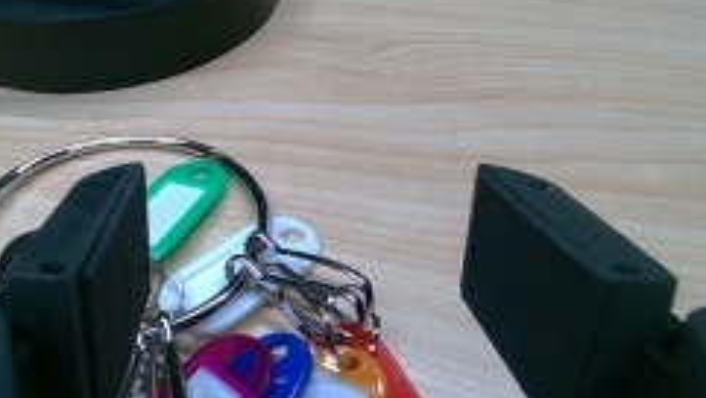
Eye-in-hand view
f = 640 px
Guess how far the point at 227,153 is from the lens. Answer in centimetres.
About 20 centimetres
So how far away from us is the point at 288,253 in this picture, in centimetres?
About 16 centimetres
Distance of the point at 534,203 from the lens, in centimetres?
About 9 centimetres
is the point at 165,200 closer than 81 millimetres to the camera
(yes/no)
No
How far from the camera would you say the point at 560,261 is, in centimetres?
About 8 centimetres
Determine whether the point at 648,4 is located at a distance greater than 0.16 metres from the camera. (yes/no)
Yes
